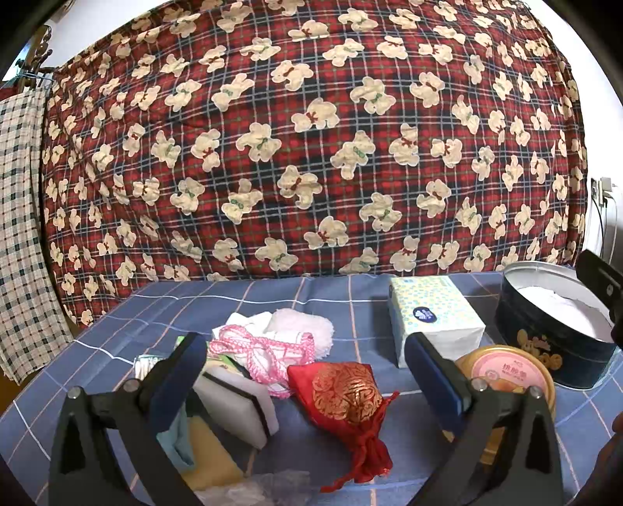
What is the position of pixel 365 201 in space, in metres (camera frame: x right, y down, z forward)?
(0.105, -0.112, 0.390)

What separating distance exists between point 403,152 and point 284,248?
0.275 metres

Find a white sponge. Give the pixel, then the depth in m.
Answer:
[238,405], 0.131 m

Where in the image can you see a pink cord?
(265, 350)

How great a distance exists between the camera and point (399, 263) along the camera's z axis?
443mm

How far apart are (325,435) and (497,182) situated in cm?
54.8

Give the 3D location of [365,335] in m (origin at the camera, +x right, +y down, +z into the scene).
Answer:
(0.076, 0.087, 0.283)

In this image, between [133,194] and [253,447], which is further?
[133,194]

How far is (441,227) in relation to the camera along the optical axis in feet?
1.334

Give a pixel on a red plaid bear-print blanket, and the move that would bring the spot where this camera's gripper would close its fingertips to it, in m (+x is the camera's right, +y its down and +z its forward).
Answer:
(312, 136), offset (0.012, -0.245, 0.216)

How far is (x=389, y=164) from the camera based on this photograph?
0.361m

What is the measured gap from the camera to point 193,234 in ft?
1.412

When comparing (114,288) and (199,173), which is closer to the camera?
(199,173)

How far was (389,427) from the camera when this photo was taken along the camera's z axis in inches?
6.15

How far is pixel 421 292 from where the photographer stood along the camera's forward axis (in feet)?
0.857

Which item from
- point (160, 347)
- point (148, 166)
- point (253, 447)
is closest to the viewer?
point (253, 447)

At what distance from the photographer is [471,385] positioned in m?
0.061

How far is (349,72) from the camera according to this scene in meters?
0.299

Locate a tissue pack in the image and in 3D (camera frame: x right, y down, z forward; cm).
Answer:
(432, 315), at (13.1, 5.1, 21.6)

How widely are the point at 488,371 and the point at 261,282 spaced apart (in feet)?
1.247

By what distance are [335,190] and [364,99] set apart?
6.72 inches
